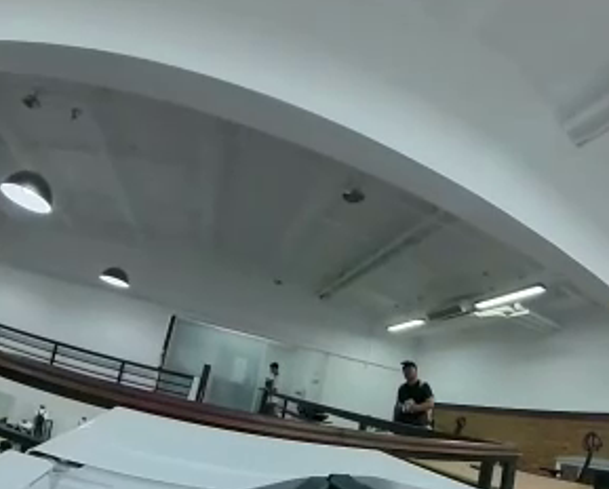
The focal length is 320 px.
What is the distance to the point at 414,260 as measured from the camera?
462.2 centimetres

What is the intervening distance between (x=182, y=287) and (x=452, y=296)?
15.529ft

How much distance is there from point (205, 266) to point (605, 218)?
557.6 centimetres

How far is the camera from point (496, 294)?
13.306 ft

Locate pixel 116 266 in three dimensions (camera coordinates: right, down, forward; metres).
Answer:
(-3.309, 0.284, 5.241)

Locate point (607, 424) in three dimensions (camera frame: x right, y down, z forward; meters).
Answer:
(3.920, 2.092, 2.626)

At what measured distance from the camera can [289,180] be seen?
384.4 centimetres

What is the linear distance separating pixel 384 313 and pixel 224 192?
12.161ft

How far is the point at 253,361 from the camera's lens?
5286mm

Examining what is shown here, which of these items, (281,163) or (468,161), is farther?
(281,163)

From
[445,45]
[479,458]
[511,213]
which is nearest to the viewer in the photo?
[479,458]

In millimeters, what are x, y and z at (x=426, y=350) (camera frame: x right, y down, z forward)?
(2404, 2026, 5698)

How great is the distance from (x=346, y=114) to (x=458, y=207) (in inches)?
29.00

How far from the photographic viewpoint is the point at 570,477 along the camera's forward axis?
2434mm

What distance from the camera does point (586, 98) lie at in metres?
2.03

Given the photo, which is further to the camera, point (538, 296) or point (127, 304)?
point (127, 304)

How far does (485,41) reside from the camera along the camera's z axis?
206.2 centimetres

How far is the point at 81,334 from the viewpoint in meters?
4.77

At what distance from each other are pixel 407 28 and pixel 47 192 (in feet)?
10.29

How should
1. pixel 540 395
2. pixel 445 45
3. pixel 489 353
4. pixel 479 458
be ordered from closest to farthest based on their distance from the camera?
pixel 479 458 < pixel 445 45 < pixel 540 395 < pixel 489 353

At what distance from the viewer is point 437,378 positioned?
17.066ft

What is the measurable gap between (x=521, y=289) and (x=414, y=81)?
3331 mm
